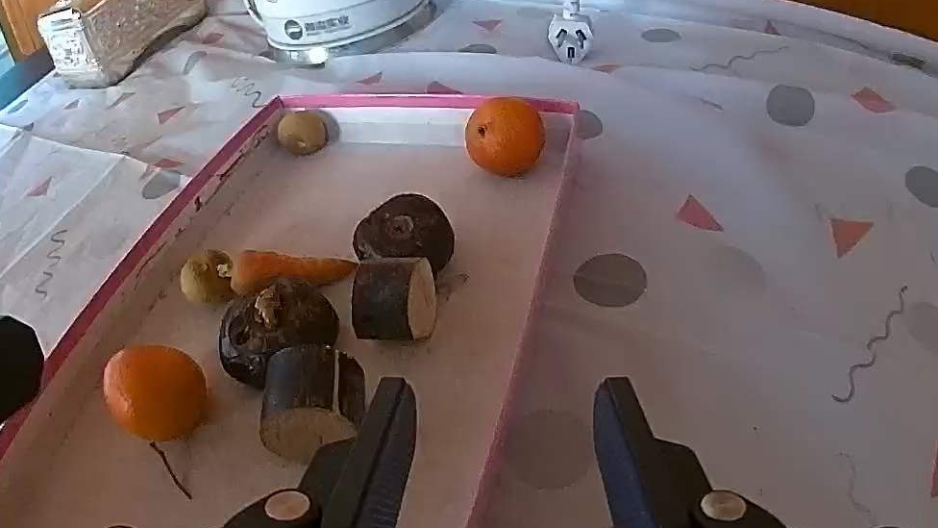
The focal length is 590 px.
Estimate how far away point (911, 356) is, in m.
0.20
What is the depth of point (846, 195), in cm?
28.3
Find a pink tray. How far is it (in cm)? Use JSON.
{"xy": [60, 477], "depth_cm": 17.9}
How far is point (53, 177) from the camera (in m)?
0.37
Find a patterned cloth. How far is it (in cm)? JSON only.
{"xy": [908, 286], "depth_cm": 23.5}
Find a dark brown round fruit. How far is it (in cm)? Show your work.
Position in the image: (407, 225)
Endpoints: (362, 221), (453, 238)
Size in pixels = √((453 - 362)² + (238 - 221)²) = 93 px
True size ≈ 4.1 cm
Depth = focal length · true size / size in pixels = 590 · 4.1 / 93 = 26.0 cm
